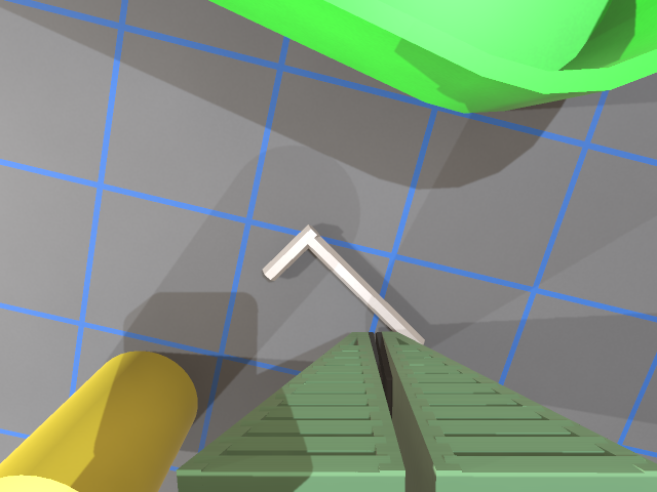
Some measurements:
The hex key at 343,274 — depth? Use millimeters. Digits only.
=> 125
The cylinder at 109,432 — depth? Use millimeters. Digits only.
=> 100
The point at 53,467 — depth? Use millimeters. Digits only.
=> 87
